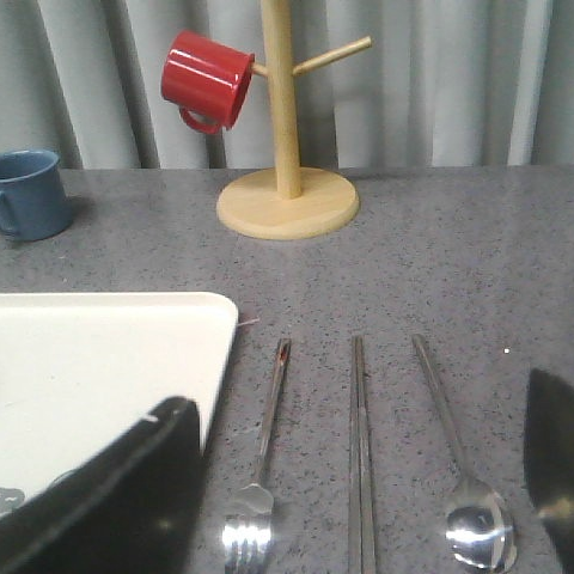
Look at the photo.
How far must the arm move sideways so the gripper is aligned with the white plate near column 75, row 365? A rough figure will do.
=> Roughly 20 centimeters left for the white plate near column 75, row 365.
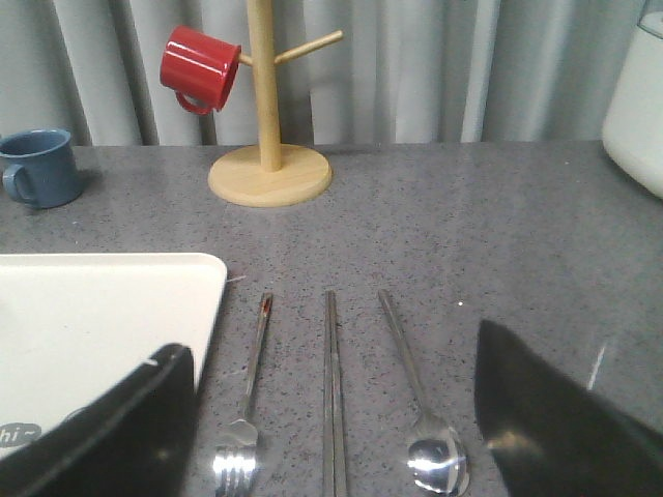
How far must the arm move sideways so the gripper is aligned with the white plate near column 84, row 316? A rough figure will do.
=> Roughly 20 centimeters left for the white plate near column 84, row 316.
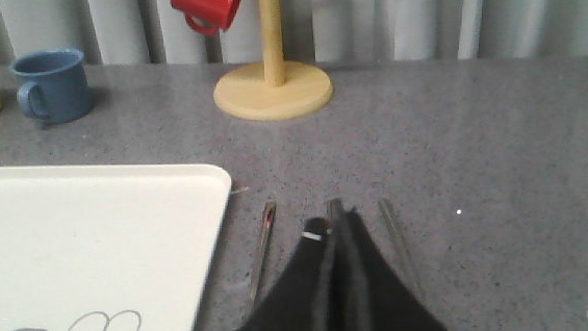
How far must the arm move sideways so the gripper is aligned with the white plate near column 106, row 247? A rough figure will do.
=> Roughly 18 centimeters left for the white plate near column 106, row 247.
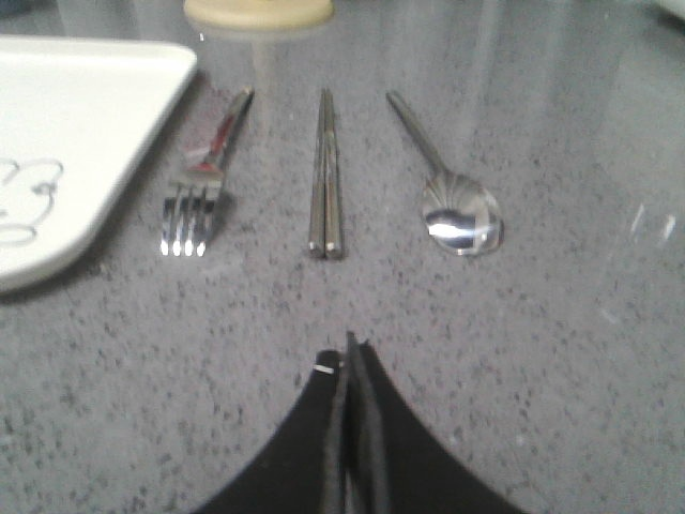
How far must the arm move sideways so the gripper is aligned with the white plate near column 87, row 104? A rough figure will do.
=> Roughly 16 centimeters left for the white plate near column 87, row 104.
